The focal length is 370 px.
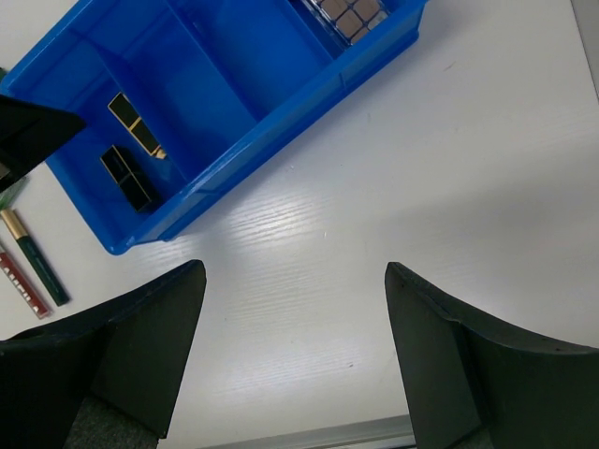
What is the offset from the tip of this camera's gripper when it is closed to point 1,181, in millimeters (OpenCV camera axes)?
(-197, -45, 91)

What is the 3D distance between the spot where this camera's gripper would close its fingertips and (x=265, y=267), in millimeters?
242

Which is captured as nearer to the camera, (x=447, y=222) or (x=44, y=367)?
(x=44, y=367)

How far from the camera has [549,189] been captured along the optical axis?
33.5cm

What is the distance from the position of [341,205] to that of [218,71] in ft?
0.58

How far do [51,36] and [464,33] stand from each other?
374mm

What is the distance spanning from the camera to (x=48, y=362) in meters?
0.06

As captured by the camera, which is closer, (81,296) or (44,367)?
(44,367)

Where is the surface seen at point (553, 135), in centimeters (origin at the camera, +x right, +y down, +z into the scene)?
(22.5, -7.9, 33.2)

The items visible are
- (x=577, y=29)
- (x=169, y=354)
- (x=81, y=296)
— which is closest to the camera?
(x=169, y=354)

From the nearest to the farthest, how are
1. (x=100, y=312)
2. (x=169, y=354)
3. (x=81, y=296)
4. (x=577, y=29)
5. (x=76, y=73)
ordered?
1. (x=100, y=312)
2. (x=169, y=354)
3. (x=577, y=29)
4. (x=76, y=73)
5. (x=81, y=296)

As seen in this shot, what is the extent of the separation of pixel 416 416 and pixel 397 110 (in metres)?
0.30

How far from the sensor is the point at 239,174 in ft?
1.21

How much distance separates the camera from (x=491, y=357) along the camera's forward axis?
6.3 cm

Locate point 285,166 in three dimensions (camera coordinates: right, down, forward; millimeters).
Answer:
(-22, -56, 377)

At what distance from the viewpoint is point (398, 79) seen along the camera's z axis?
0.35m

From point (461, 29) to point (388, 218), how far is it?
0.623 ft

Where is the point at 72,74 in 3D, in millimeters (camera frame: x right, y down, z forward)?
(-234, -147, 361)

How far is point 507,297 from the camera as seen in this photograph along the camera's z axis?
0.35 meters

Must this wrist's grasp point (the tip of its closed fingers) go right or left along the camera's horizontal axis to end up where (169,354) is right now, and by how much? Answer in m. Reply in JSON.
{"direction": "left", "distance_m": 0.037}

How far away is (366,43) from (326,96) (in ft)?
0.23

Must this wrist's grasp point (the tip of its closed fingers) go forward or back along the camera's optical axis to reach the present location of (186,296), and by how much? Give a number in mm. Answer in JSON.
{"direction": "back", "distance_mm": 21}

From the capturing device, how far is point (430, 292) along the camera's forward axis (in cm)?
10.7

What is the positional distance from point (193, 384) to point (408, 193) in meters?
0.31

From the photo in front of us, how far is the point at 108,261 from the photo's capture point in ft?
1.37

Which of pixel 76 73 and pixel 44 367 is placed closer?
pixel 44 367

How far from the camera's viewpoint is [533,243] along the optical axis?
34.0 cm
